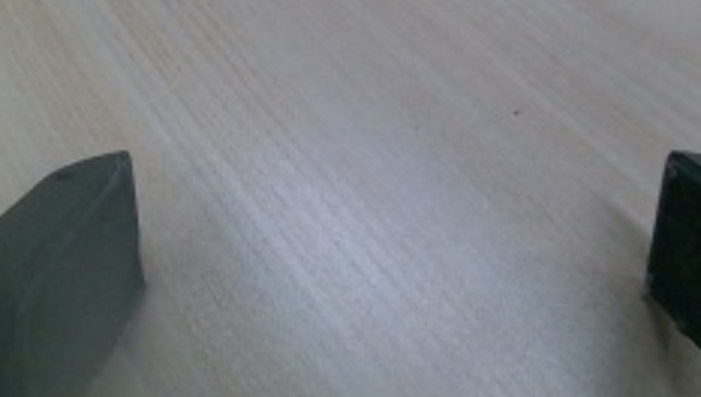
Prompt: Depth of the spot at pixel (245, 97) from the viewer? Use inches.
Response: Roughly 4.7 in.

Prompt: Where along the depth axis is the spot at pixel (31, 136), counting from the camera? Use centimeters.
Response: Somewhere near 11.5 cm.

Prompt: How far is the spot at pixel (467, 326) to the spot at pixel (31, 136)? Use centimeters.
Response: It comes to 8.2 cm.

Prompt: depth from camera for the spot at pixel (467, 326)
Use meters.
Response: Around 0.101 m.

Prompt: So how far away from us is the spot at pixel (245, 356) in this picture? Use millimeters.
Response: About 100 mm from the camera.

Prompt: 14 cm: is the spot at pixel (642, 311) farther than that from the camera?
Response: No

